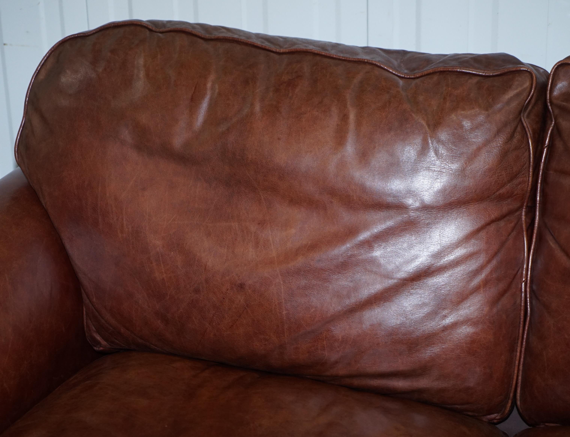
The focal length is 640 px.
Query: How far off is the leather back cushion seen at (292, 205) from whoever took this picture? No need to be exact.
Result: 90 cm
